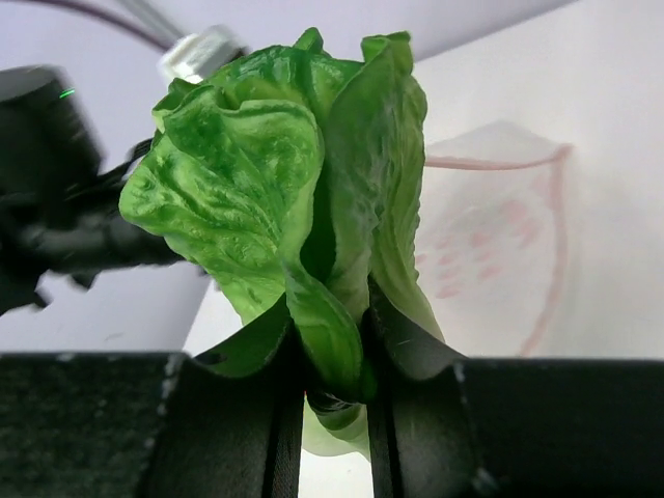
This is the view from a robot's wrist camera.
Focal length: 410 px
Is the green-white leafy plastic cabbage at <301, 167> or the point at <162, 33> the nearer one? The green-white leafy plastic cabbage at <301, 167>
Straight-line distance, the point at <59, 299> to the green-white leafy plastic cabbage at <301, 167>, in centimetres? 79.0 centimetres
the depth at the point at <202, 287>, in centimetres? 91.5 centimetres
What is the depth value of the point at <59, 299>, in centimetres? 72.0 centimetres
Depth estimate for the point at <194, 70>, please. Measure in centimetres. 24.9 centimetres
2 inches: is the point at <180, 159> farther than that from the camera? Yep
